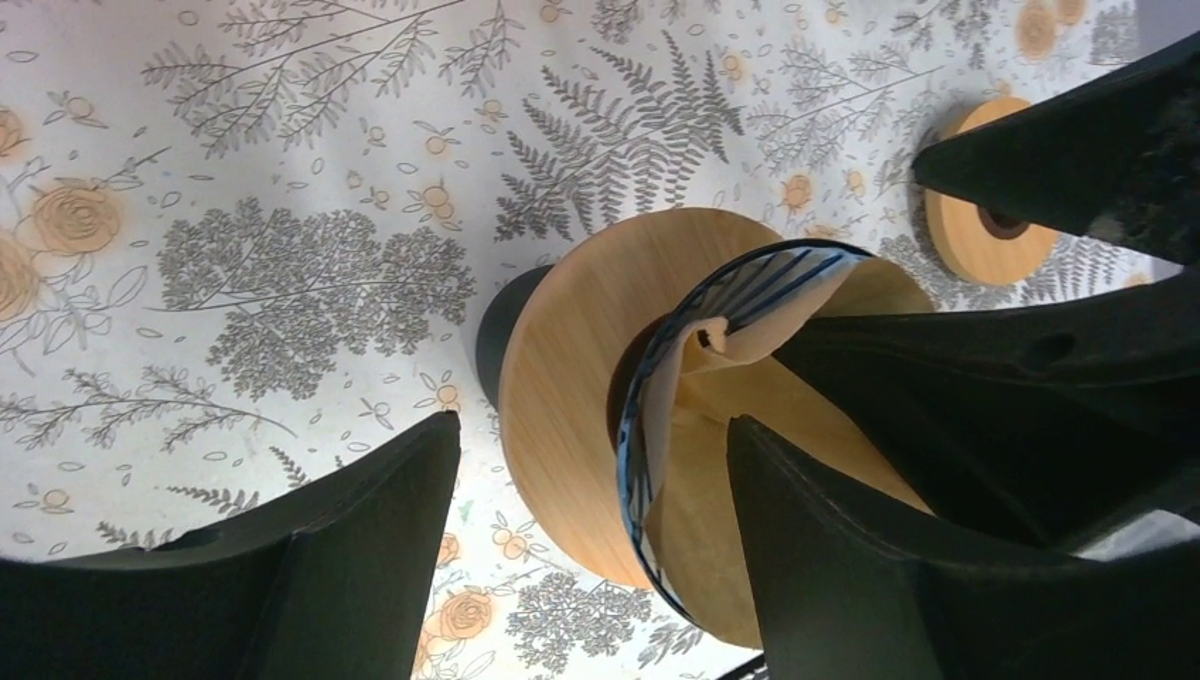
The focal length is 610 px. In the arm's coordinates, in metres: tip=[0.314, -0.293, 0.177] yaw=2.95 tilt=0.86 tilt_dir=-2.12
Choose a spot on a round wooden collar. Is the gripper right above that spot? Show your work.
Round wooden collar: at (566, 369)
Spot straight below the gripper: (561, 405)
Error right in the picture ≈ 0.001 m
Error up in the picture ≈ 0.010 m
Picture right, in the arm's axes = (cos(yaw), sin(yaw)) = (cos(2.95), sin(2.95)) = (-0.982, 0.190)
Picture up, in the arm's axes = (-sin(yaw), cos(yaw)) = (-0.190, -0.982)
Move = error right · picture right + error up · picture up = 0.001 · (-0.982, 0.190) + 0.010 · (-0.190, -0.982) = (-0.003, -0.010) m
New position = tip + move = (0.314, -0.293) + (-0.003, -0.010) = (0.311, -0.303) m
Distance to move = √((-0.003)² + (-0.010)²) = 0.010 m
Lined up (within 0.02 m)? 0.010 < 0.02, so yes
